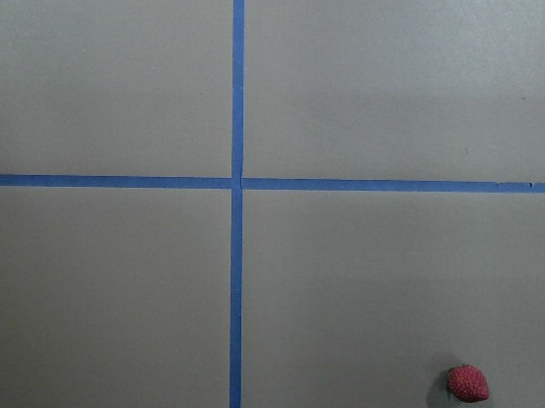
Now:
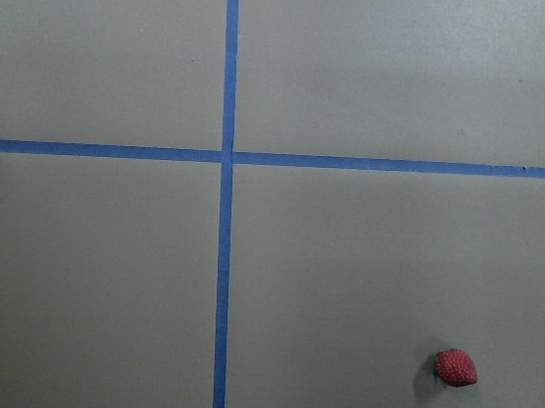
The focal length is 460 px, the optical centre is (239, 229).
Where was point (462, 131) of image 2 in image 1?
[466, 150]
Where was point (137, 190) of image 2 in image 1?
[153, 217]
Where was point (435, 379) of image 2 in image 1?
[448, 395]
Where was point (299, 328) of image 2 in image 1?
[311, 346]
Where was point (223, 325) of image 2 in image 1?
[236, 345]
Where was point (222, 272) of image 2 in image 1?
[234, 293]
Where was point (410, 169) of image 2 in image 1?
[416, 189]
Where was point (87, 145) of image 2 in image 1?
[105, 177]
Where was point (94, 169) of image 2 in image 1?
[112, 199]
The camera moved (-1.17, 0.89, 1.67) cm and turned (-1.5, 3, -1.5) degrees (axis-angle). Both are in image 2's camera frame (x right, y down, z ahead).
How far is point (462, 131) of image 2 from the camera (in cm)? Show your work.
In image 1: (466, 150)
Lens distortion: small
With the camera's turn undone = (466, 150) rotated by (1.5, -3, 1.5) degrees = (440, 145)
Disparity in x = 440 - 462 = -22 px
Pixels from centre = 440 - 239 = 201 px
Depth = (focal length · move right - pixels from centre · move ahead) / disparity = (460 · (-1.17) - 201 · 1.67) / (-22) = (-538.2 - 335.67) / (-22) = -873.87 / (-22) = 39.7 cm
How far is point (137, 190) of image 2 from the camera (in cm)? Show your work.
In image 1: (153, 217)
Lens distortion: small
With the camera's turn undone = (153, 217) rotated by (1.5, -3, 1.5) degrees = (128, 202)
Disparity in y = 202 - 190 = 12 px
Pixels from centre = 202 - 229 = -27 px
Depth = (focal length · move down - pixels from centre · move ahead) / disparity = (460 · 0.89 - (-27) · 1.67) / 12 = (409.4 - (-45.09)) / 12 = 454.49 / 12 = 37.9 cm
